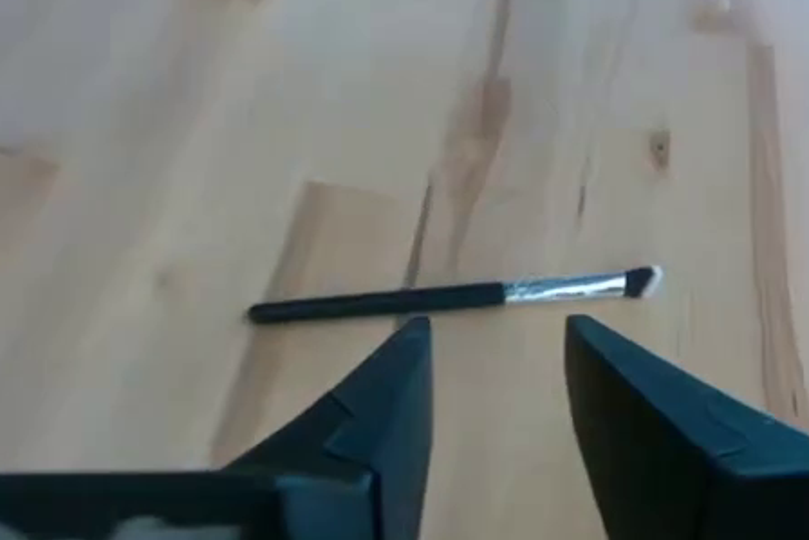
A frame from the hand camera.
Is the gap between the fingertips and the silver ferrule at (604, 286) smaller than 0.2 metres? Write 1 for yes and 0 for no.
1
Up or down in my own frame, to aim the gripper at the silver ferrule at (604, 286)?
down
